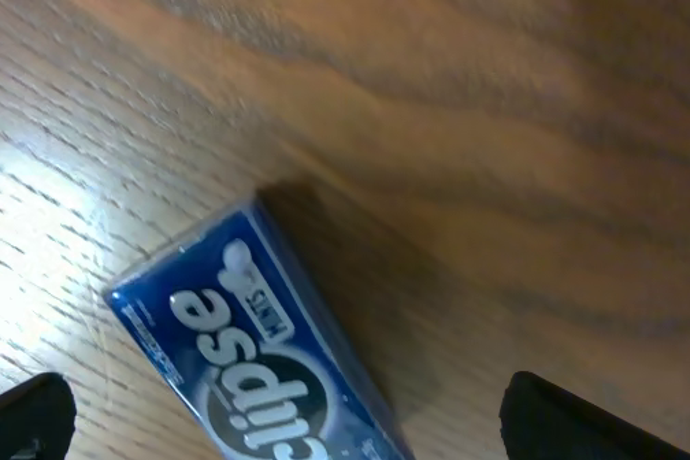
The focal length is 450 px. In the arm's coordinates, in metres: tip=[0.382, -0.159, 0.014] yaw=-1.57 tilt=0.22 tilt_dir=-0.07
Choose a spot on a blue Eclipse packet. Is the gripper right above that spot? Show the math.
Blue Eclipse packet: at (266, 370)
Going straight down, the gripper lands at: (282, 402)
Error right in the picture ≈ -0.003 m
Error up in the picture ≈ 0.007 m
Picture right, in the arm's axes = (cos(yaw), sin(yaw)) = (cos(-1.57), sin(-1.57)) = (0.001, -1.000)
Picture up, in the arm's axes = (-sin(yaw), cos(yaw)) = (1.000, 0.001)
Move = error right × picture right + error up × picture up = -0.003 × (0.001, -1.000) + 0.007 × (1.000, 0.001) = (0.007, 0.003) m
Target = tip + move = (0.382, -0.159) + (0.007, 0.003) = (0.389, -0.156) m
Distance to move = √(0.007² + 0.003²) = 0.008 m
Lined up (within 0.02 m)? 0.008 < 0.02, so yes
